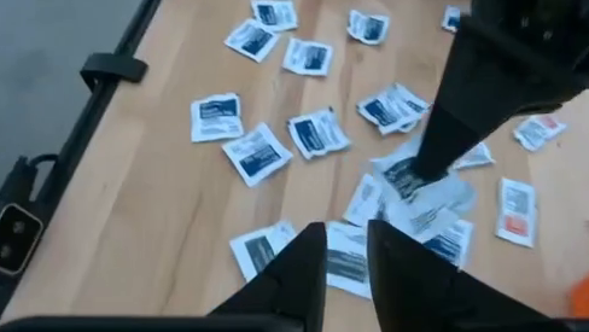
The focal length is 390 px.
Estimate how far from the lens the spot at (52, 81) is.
146 cm
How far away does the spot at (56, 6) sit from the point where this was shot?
165 cm
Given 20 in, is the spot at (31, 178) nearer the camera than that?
yes
